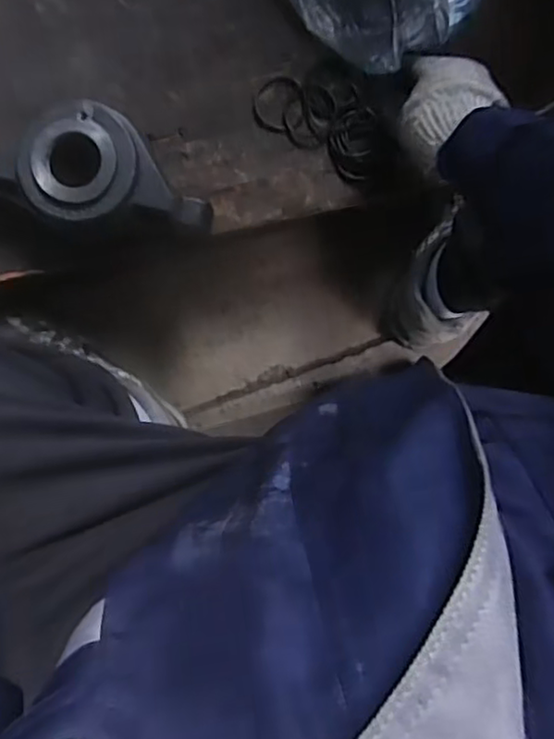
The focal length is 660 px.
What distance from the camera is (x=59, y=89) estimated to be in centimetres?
62.4

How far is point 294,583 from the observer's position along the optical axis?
225mm

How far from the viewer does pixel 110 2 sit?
2.013 ft

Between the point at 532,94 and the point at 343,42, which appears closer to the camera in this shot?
the point at 343,42

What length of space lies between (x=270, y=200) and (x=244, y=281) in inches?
5.49

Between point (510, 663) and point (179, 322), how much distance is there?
617 millimetres

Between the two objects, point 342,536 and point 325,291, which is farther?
point 325,291

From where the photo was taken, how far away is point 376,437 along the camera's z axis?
25.5 centimetres

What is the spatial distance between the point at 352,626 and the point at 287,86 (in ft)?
1.84

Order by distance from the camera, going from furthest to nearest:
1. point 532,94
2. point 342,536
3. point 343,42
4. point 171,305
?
point 532,94, point 171,305, point 343,42, point 342,536

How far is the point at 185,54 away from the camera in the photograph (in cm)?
62.3

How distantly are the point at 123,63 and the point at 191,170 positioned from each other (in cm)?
12.5

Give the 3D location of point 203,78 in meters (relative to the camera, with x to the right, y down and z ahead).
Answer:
(-0.074, -0.288, 0.628)

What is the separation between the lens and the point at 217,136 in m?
0.64

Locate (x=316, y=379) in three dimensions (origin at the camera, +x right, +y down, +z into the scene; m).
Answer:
(0.045, 0.009, 0.792)

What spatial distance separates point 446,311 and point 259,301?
21.0 cm

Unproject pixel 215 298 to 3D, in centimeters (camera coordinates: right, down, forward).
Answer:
(-7.2, -8.5, 76.2)

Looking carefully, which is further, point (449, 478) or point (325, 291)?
point (325, 291)

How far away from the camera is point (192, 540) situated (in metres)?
0.26

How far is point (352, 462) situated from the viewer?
249 millimetres

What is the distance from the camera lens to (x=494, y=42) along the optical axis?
84.6 centimetres

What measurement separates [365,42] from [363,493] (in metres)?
0.52

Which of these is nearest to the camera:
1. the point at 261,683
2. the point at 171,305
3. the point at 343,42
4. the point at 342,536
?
the point at 261,683
